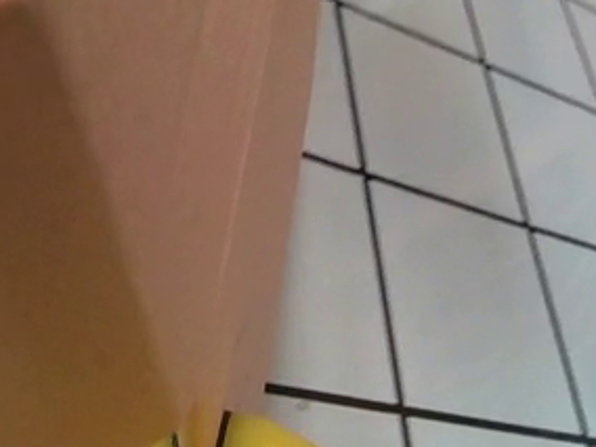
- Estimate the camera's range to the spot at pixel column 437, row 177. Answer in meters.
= 0.385
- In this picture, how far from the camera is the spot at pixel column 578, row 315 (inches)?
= 15.7
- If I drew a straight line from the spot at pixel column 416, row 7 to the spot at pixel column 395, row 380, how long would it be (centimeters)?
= 21.9
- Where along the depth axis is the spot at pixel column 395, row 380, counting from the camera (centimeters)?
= 31.2
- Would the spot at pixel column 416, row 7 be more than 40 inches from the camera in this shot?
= nope
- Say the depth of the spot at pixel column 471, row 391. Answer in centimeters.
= 33.3
